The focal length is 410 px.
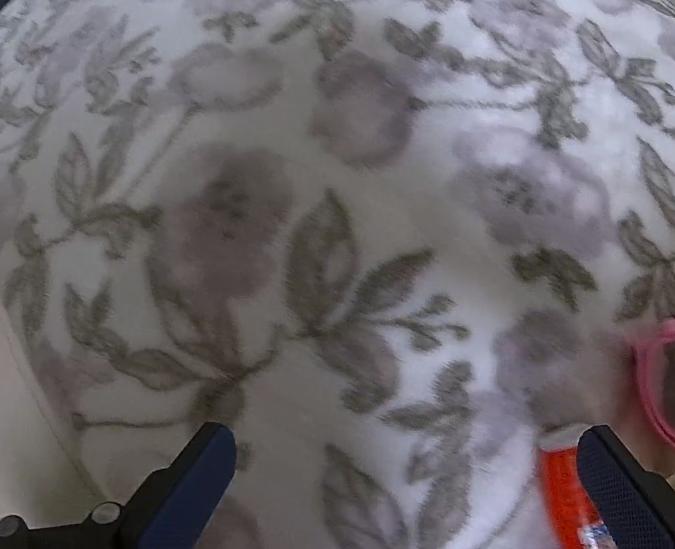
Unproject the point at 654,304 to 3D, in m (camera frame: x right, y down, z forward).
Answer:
(0.130, 0.010, 0.134)

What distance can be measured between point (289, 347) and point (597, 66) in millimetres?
207

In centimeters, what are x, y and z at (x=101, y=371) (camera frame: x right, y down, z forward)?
(-10.1, 3.8, 15.0)

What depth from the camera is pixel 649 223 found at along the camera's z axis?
5.63 inches

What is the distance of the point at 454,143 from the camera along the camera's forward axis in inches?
6.30

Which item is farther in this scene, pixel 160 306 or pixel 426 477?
pixel 160 306

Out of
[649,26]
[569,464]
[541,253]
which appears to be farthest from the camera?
[649,26]

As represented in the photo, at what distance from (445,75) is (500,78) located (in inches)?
1.04

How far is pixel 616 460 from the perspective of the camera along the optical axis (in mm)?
74

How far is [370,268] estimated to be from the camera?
0.15 meters

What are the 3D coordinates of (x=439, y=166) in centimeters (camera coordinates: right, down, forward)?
(4.0, -4.4, 15.8)

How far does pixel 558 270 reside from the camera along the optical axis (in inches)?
5.59

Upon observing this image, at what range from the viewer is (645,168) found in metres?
0.15

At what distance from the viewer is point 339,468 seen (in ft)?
0.43

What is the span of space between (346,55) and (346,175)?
0.225 ft

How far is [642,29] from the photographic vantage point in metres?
0.17

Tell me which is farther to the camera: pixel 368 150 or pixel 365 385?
pixel 368 150

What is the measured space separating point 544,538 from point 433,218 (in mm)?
131

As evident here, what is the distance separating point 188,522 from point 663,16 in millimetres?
341

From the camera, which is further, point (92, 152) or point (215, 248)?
point (92, 152)

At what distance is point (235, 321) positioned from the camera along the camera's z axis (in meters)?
0.15

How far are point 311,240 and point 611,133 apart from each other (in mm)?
149

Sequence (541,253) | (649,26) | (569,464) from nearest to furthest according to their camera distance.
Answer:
1. (569,464)
2. (541,253)
3. (649,26)
